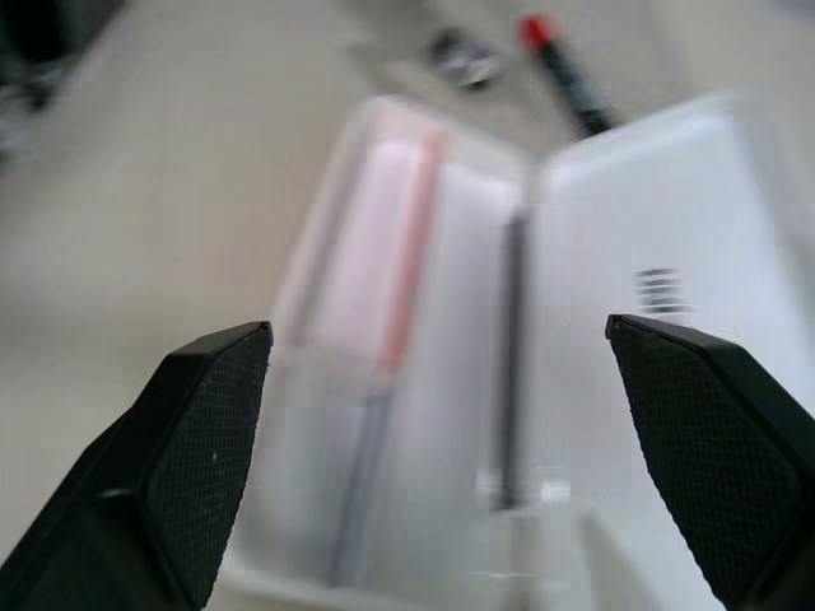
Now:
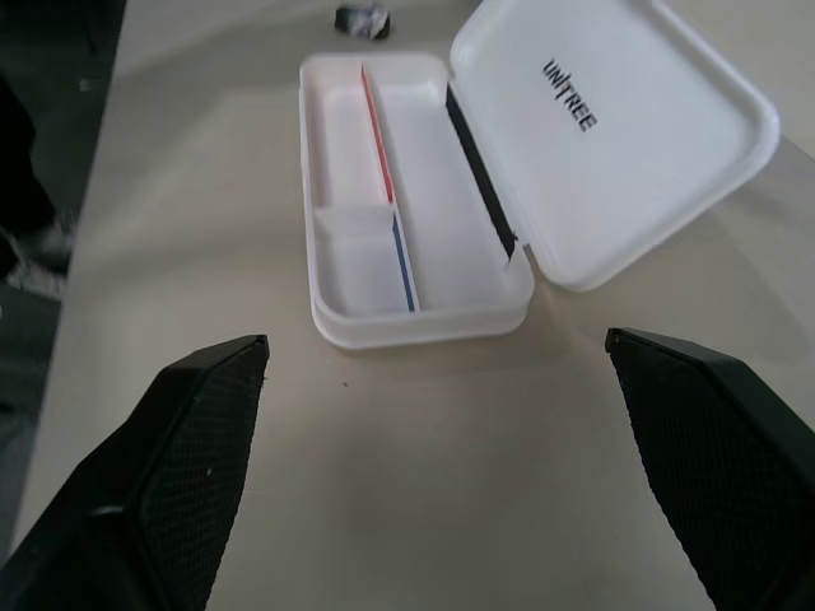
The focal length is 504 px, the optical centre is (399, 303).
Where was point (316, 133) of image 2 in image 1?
[337, 203]
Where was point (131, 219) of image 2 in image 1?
[45, 233]
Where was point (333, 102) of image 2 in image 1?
[376, 166]
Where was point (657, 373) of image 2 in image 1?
on the gripper
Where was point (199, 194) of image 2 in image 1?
[152, 230]
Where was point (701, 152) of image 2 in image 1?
out of view
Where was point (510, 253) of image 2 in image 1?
[494, 505]
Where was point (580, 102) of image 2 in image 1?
hidden
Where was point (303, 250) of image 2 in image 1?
hidden
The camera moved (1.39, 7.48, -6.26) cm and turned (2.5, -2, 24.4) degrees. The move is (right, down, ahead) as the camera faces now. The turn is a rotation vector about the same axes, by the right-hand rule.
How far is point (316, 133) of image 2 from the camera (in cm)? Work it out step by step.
In image 1: (337, 203)
Lens distortion: small
With the camera's turn undone = (337, 203) rotated by (-2.5, 2, -24.4) degrees = (324, 256)
Shift in y = 256 - 133 = 123 px
Pixels from centre = 256 - 303 = -47 px
Depth = (focal length * move down - pixels from centre * move ahead) / shift = (504 * 7.48 - (-47) * (-6.26)) / 123 = (3769.92 - 294.22) / 123 = 3475.7 / 123 = 28.3 cm
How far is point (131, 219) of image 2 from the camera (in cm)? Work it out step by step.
In image 1: (45, 233)
Lens distortion: small
With the camera's turn undone = (45, 233) rotated by (-2.5, 2, -24.4) degrees = (77, 401)
Shift in y = 401 - 219 = 182 px
Pixels from centre = 401 - 303 = 98 px
Depth = (focal length * move down - pixels from centre * move ahead) / shift = (504 * 7.48 - 98 * (-6.26)) / 182 = (3769.92 - (-613.48)) / 182 = 4383.4 / 182 = 24.1 cm
